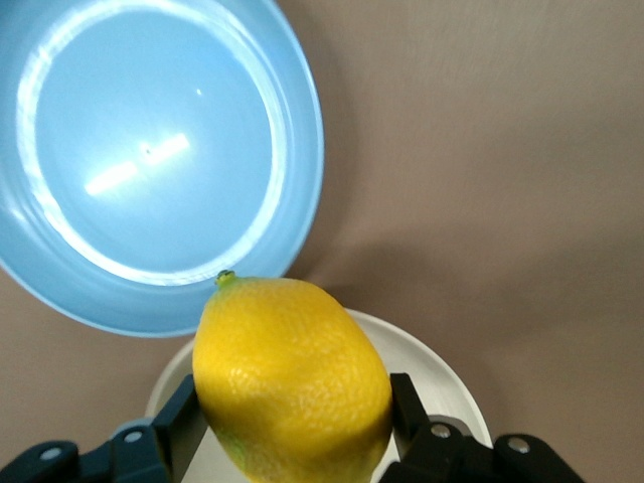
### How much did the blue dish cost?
Can't tell from the photo

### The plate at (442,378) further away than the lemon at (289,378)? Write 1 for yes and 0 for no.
1

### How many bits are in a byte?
Eight bits

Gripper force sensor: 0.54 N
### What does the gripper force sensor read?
The gripper force sensor reads 0.54 N.

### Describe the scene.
A black gripper holds a yellow lemon above a white plate. A shiny light blue round dish sits at the upper left, and the surface beneath is plain brown.

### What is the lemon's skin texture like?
Bumpy and dimpled

